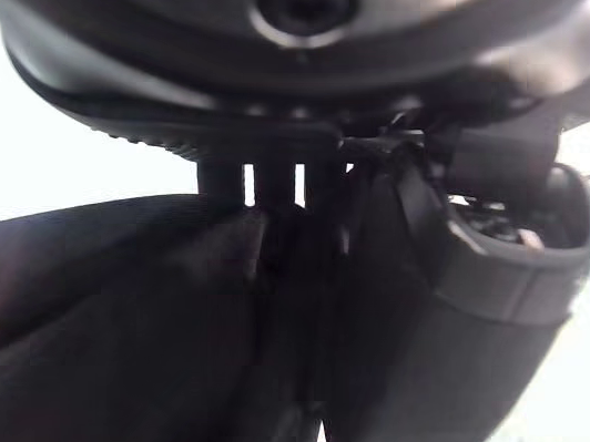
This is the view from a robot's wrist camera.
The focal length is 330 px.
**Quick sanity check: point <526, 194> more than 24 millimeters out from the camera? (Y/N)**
Y

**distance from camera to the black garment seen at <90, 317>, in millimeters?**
61

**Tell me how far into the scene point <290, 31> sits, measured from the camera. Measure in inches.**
1.7

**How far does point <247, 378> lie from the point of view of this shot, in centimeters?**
7.1

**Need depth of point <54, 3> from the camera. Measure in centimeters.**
4.1

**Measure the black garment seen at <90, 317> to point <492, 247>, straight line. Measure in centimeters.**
6.8

